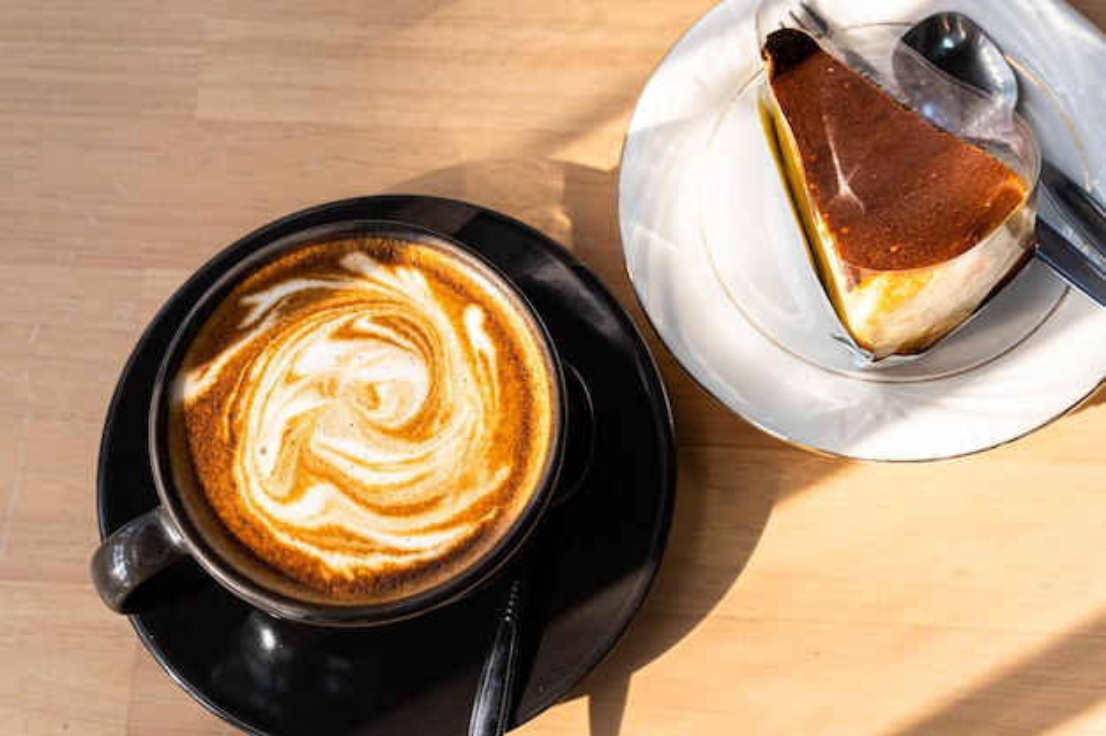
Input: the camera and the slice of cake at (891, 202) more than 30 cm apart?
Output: yep
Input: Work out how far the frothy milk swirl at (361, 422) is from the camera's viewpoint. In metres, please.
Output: approximately 0.434 m
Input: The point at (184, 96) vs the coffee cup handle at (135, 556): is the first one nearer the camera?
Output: nope
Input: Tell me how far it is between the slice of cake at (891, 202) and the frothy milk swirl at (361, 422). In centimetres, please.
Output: approximately 15.4 cm
